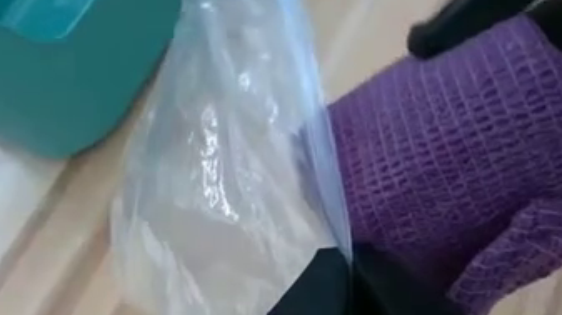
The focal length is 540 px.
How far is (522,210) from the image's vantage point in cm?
9.7

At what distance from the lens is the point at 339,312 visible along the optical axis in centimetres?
7.6

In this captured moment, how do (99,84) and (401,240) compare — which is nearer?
(401,240)

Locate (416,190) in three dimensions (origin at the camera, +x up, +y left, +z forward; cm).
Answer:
(-0.6, -2.5, 10.0)

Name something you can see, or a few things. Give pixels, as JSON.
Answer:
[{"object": "clear plastic bag", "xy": [214, 179]}]

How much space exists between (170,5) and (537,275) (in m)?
0.27

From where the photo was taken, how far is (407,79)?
10.7cm

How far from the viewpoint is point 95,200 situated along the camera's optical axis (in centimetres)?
30.7

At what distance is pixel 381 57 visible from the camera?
29.2cm

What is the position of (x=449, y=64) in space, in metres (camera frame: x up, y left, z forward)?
(0.017, -0.032, 0.102)

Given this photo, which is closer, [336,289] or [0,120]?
[336,289]

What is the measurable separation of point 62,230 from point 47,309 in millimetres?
44

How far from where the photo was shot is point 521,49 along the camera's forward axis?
0.10 m

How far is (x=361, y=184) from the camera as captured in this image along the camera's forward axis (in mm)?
105

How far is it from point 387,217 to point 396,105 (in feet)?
0.07

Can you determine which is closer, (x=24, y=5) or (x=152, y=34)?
(x=152, y=34)

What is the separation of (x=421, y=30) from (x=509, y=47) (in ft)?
0.06

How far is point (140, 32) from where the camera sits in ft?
1.01
